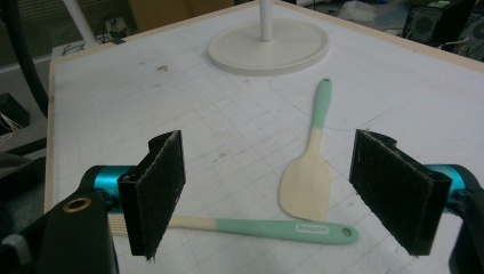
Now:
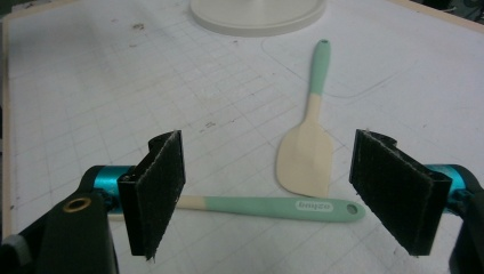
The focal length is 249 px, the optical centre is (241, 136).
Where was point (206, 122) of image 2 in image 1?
[218, 153]
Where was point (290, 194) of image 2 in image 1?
[291, 218]
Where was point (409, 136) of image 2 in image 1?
hidden
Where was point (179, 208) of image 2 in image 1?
[192, 228]
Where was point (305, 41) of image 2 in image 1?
[309, 80]
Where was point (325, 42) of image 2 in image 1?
[327, 81]
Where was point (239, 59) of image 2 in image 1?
[249, 97]
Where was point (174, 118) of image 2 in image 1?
[191, 148]
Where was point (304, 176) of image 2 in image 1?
[304, 202]
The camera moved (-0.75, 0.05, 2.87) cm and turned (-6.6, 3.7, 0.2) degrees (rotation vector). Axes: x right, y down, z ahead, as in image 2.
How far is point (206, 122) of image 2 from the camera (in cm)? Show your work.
Same point in image 1: (218, 153)
Lens distortion: small
With the camera's turn undone = (218, 153) rotated by (6.6, -3.7, -0.2) degrees = (202, 124)
Shift in x = 202 − 206 = -4 px, too small to triangulate
Estimated depth ≈ 22.7 cm
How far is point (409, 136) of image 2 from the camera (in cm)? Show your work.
Same point in image 1: hidden, so can't triangulate
Estimated depth ≈ 20.3 cm
